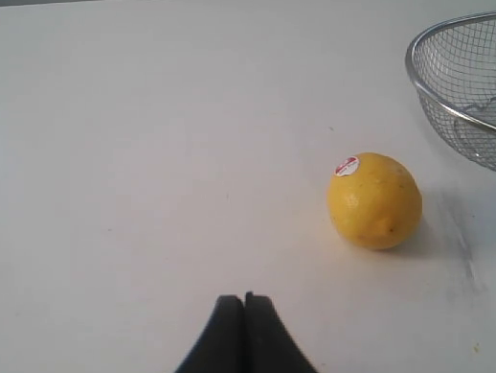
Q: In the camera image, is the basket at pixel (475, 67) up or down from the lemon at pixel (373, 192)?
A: up
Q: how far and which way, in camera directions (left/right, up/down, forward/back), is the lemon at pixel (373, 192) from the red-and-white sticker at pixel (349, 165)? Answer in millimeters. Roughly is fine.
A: right: 9, down: 17, back: 19
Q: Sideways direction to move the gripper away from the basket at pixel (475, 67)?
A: left
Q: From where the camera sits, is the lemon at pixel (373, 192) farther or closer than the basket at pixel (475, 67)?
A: closer
